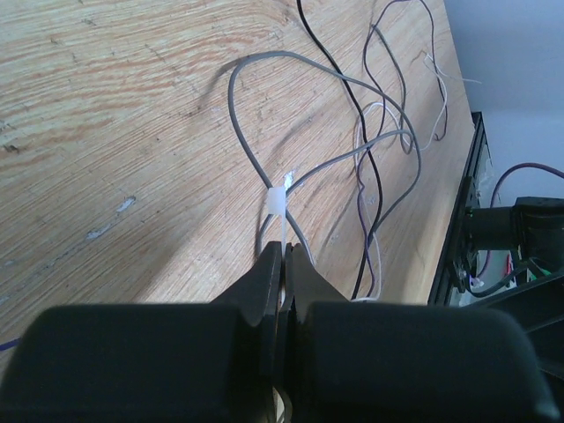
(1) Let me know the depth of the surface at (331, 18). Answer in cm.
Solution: 27.8
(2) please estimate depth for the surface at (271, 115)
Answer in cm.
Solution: 21.4
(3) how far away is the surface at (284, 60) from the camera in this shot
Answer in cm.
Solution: 22.7
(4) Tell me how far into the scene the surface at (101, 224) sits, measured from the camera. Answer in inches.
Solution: 5.2
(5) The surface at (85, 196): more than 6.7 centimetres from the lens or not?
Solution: yes
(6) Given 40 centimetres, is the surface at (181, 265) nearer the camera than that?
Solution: yes
